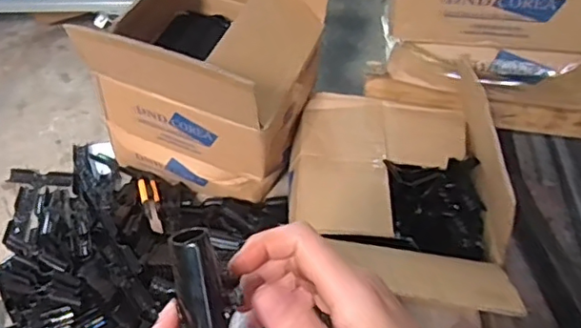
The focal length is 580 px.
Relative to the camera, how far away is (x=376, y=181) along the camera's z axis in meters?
0.950

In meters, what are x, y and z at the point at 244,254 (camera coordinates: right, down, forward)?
(-0.028, 0.051, 0.344)

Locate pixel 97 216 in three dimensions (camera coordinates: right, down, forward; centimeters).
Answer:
(-33.8, 9.3, 98.6)

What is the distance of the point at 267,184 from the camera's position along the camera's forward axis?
1.055m

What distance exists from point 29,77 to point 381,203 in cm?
84.3

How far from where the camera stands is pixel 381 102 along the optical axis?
1.079 metres

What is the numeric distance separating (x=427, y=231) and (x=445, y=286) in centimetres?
16.5

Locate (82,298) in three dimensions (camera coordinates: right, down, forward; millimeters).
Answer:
(-319, 206, 872)

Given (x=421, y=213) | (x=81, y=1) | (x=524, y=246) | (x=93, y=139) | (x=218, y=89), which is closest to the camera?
(x=218, y=89)

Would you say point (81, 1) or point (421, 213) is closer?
point (421, 213)

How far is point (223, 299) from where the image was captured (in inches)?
12.57

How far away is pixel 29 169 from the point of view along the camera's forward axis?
1091 mm

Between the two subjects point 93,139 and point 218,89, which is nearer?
point 218,89

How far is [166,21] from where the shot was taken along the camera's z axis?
1.052 metres

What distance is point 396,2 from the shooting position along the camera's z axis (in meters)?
0.921

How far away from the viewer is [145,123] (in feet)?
3.148

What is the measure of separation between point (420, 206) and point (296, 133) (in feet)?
0.808

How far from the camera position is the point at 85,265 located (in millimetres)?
909

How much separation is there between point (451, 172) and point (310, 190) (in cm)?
22.0

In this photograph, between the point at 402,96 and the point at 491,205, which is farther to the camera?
the point at 402,96

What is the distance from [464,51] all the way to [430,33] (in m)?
0.059

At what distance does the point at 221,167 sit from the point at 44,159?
39.9cm

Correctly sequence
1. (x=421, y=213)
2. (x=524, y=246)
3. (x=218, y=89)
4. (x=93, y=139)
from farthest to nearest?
(x=93, y=139) → (x=524, y=246) → (x=421, y=213) → (x=218, y=89)
